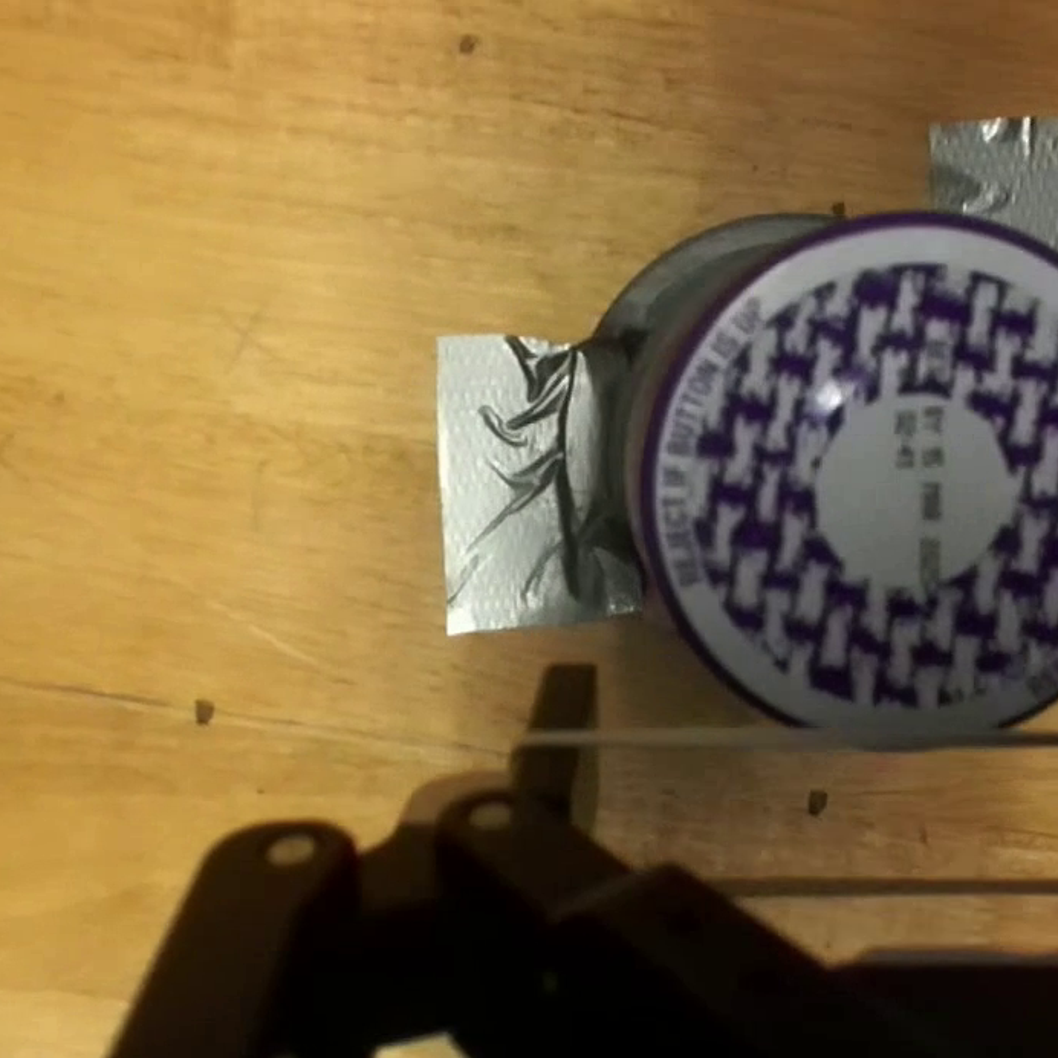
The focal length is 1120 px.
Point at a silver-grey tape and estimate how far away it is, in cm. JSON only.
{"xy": [540, 569], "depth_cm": 27.1}
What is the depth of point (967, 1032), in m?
0.081
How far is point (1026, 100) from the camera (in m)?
0.259
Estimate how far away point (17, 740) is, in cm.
27.4
